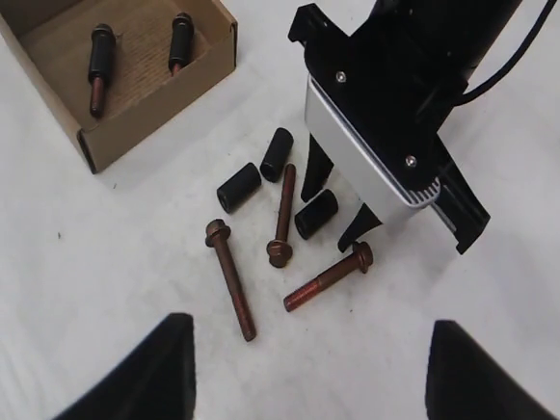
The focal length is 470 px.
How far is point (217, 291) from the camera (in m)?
0.29
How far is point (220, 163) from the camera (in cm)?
34.0
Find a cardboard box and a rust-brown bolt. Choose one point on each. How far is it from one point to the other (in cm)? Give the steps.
Cardboard box: pixel (45, 33), depth ≈ 38.8 cm
Rust-brown bolt: pixel (217, 231), depth ≈ 30.1 cm
Offset in the image plane ≈ 22.0 cm
Depth offset = 38.8 - 30.1 = 8.7 cm
Straight-line distance = √(offset in the image plane² + depth offset²) = √(22.0² + 8.7²) = 23.7 cm
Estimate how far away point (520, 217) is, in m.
0.34
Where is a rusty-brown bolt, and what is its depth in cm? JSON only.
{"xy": [280, 249], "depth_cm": 29.7}
